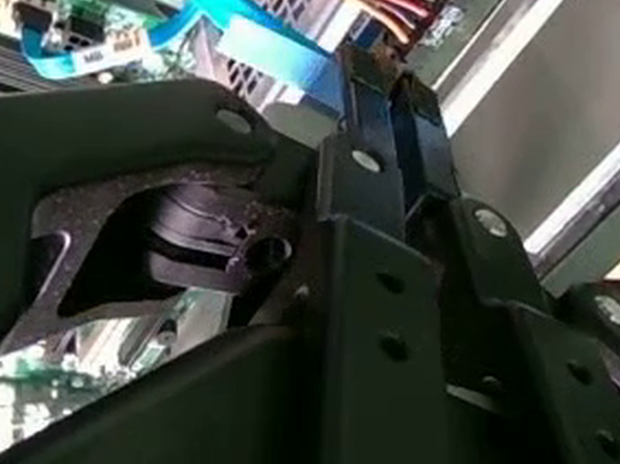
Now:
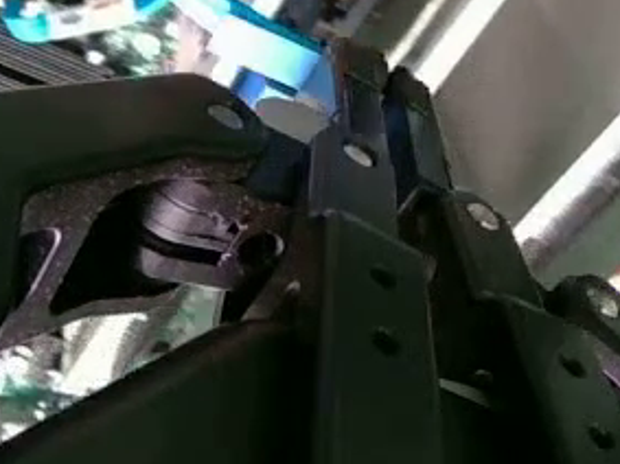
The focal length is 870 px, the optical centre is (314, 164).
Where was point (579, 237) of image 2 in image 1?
[572, 253]
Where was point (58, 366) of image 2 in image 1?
[70, 350]
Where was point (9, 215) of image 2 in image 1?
on the gripper
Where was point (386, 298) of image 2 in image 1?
on the gripper
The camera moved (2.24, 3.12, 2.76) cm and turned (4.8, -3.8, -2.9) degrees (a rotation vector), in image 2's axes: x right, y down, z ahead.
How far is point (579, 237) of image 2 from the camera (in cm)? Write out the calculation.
Same point in image 1: (572, 253)
Lens distortion: small
Without the rotation = (572, 253) rotated by (-4.8, 3.8, 2.9) degrees = (633, 345)
Disparity in y = 345 - 237 = 108 px
Pixels from centre = 345 - 164 = 181 px
Depth = (focal length · move down - pixels from centre · move ahead) / disparity = (870 · 3.12 - 181 · 2.76) / 108 = (2714.4 - 499.56) / 108 = 2214.84 / 108 = 20.5 cm
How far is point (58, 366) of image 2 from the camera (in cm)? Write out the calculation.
Same point in image 1: (70, 350)
Lens distortion: small
Without the rotation = (70, 350) rotated by (-4.8, 3.8, 2.9) degrees = (116, 413)
Disparity in x = 116 - 58 = 58 px
Pixels from centre = 116 - 314 = -198 px
Depth = (focal length · move right - pixels from centre · move ahead) / disparity = (870 · 2.24 - (-198) · 2.76) / 58 = (1948.8 - (-546.48)) / 58 = 2495.28 / 58 = 43.0 cm
